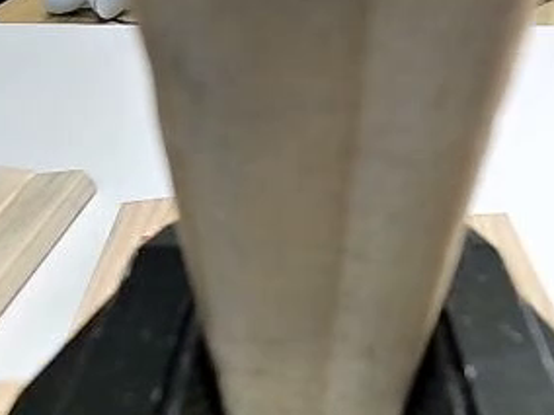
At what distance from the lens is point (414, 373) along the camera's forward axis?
6.6cm

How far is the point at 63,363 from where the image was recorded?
0.063m

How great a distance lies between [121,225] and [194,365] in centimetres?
27.0

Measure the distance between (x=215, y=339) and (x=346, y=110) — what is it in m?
0.030

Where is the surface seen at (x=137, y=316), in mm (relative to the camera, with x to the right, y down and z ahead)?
(-15, 12, 66)

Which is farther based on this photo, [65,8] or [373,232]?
[65,8]

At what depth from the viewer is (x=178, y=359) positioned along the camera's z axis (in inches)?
2.44

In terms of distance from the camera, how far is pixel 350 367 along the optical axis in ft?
0.204

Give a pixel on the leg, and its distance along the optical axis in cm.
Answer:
[336, 71], 4.4 cm

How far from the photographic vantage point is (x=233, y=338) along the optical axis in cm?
6.2

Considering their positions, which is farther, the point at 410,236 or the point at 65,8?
the point at 65,8

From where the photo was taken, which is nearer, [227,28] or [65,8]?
[227,28]

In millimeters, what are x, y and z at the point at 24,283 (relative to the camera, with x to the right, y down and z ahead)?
(-135, 40, 331)

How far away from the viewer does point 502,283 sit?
67 mm

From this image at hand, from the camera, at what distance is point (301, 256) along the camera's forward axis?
0.182ft

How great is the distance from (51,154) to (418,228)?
16.45 inches

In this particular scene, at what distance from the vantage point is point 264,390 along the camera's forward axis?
6.6 cm
